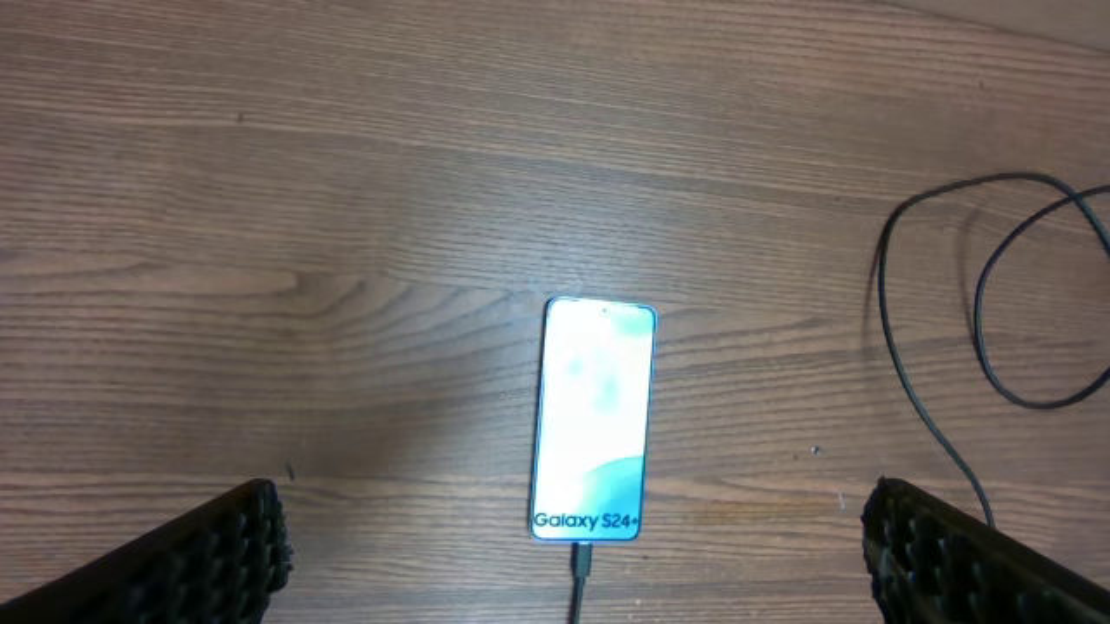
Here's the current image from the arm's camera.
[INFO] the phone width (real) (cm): 7.3
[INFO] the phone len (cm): 15.8
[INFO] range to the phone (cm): 37.2
